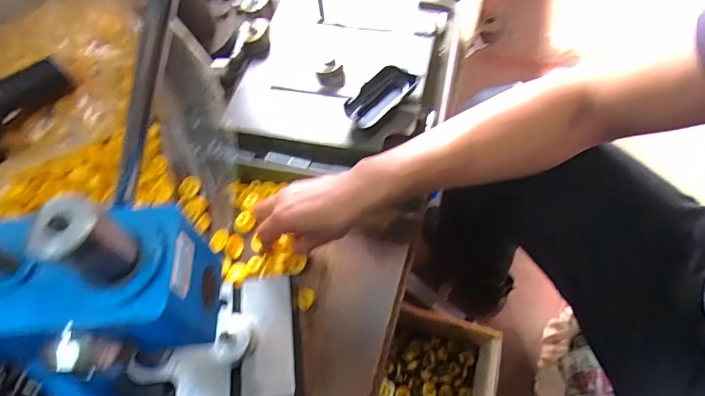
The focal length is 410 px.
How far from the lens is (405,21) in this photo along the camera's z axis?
1.381 metres

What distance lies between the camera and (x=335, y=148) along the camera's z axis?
19.88 inches

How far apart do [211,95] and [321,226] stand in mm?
262

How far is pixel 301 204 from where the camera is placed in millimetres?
410

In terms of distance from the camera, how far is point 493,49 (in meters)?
1.218

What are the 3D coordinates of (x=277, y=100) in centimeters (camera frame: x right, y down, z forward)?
(-10.2, -13.2, 55.4)

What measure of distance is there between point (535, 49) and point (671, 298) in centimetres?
103.2

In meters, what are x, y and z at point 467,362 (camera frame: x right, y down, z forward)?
(0.198, 0.282, 0.701)

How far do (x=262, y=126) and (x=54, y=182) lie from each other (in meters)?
0.248

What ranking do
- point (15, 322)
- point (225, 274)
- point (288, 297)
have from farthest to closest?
point (225, 274) → point (288, 297) → point (15, 322)

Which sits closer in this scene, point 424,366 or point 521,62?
point 424,366

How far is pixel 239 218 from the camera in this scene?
1.718 ft

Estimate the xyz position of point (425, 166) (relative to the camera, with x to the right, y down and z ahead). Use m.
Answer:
(0.072, -0.031, 0.403)

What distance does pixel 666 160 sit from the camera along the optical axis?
444 mm

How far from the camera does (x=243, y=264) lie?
1.652 feet

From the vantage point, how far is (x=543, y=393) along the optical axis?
701mm

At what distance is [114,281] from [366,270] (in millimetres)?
330

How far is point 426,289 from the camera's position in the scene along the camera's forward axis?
2.928ft

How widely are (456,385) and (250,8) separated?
2.276ft

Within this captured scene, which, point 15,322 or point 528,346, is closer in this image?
point 15,322

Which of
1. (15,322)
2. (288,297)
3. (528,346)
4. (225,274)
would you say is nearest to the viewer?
(15,322)

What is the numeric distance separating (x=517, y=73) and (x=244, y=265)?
3.670 ft

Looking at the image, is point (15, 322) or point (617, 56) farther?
point (617, 56)
